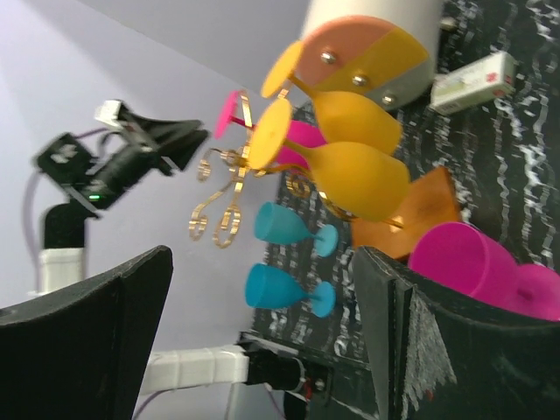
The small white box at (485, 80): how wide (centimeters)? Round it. I'd say 6 cm.
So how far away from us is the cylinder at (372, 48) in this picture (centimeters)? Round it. That's 54 cm.
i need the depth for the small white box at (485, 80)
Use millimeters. The camera is 502 mm from the small white box at (485, 80).
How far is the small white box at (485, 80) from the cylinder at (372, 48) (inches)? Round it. Close to 7 in.
